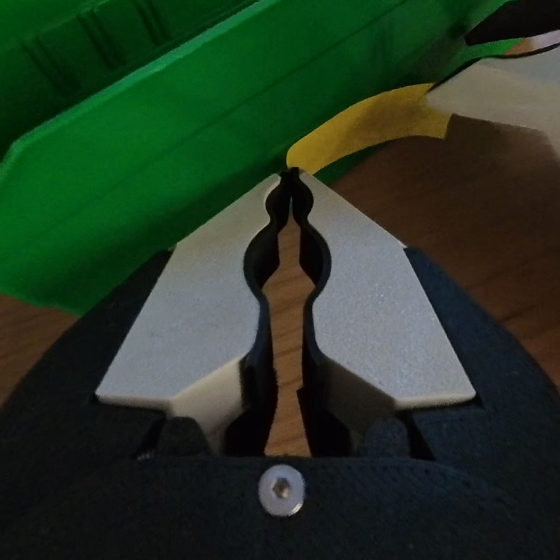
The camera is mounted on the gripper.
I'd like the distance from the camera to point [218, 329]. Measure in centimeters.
7.9 centimeters.
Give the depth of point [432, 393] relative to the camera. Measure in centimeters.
6.8 centimeters.
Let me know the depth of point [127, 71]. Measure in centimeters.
17.1 centimeters.
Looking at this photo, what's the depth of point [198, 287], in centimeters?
8.8 centimeters.
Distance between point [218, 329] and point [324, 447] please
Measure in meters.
0.081 meters.
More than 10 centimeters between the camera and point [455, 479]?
No.
